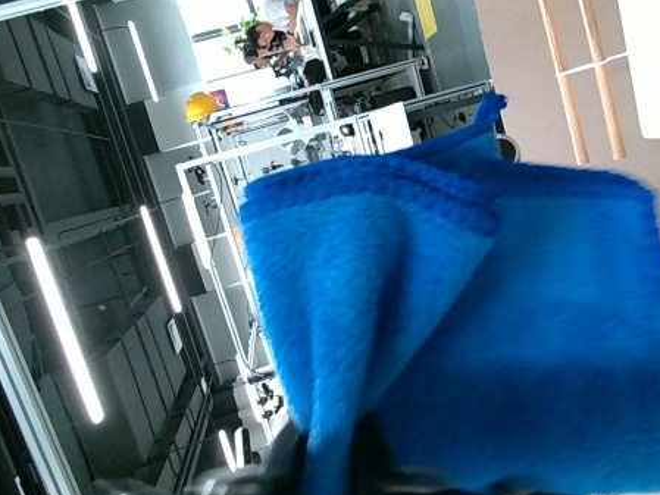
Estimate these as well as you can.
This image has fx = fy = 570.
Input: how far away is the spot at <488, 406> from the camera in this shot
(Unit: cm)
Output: 14.6 cm.
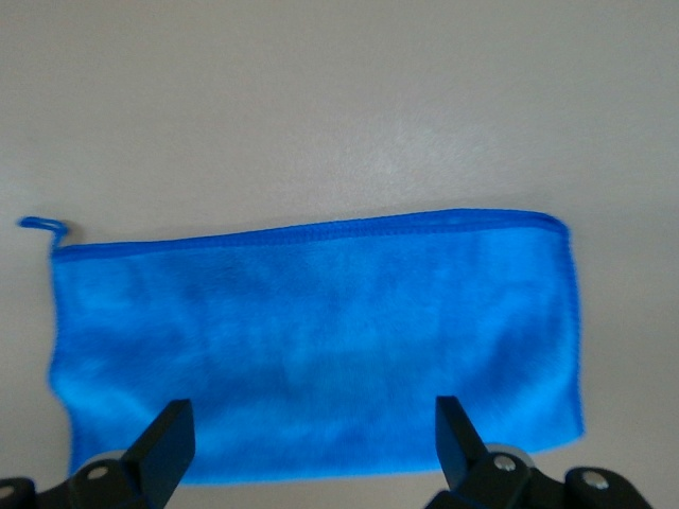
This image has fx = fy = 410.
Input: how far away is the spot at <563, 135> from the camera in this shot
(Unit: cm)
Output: 22.5 cm.
